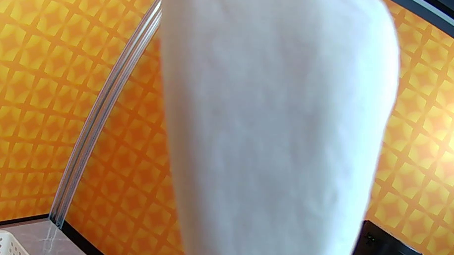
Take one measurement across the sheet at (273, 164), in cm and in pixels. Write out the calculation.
Actual size ≈ 3.3 cm
Endpoints: (172, 166), (376, 162)
Size in the image = √((376 - 172)² + (166 - 162)²) = 204 px
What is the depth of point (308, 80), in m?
0.05
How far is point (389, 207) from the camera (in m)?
0.67
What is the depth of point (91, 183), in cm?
81.8
